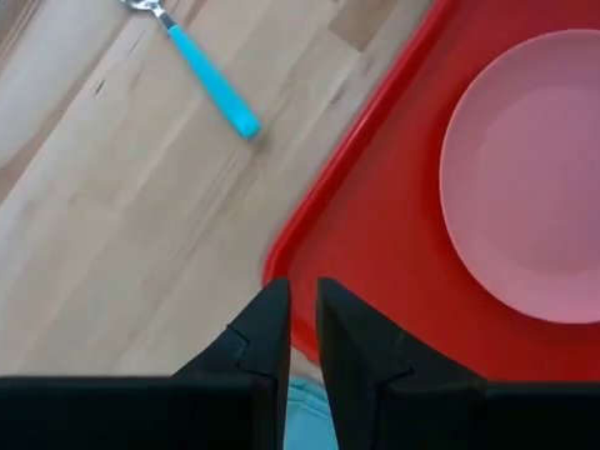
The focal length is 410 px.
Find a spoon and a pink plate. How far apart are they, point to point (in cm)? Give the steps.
Spoon: at (230, 101), depth ≈ 33.9 cm
Pink plate: at (555, 161), depth ≈ 35.9 cm
Offset across the image ≈ 29.2 cm
Depth offset = 35.9 − 33.9 = 2.0 cm
Straight-line distance = √(offset across the image² + depth offset²) = √(29.2² + 2.0²) = 29.3 cm
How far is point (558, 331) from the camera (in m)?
0.366
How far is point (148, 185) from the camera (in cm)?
34.7
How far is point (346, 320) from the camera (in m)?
0.079
